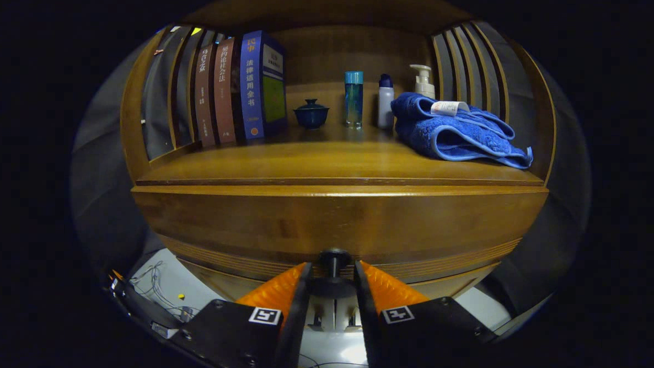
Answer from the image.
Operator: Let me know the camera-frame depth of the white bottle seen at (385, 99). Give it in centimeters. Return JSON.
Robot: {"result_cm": 32.9}
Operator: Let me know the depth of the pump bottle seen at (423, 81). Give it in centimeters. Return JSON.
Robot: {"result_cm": 29.2}
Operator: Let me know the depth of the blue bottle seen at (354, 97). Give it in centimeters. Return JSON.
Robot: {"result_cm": 34.3}
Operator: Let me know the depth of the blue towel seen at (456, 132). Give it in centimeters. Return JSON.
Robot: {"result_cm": 13.7}
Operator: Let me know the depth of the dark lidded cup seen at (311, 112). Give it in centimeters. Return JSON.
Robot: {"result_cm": 34.2}
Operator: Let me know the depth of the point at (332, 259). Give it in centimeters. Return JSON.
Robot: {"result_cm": 11.5}
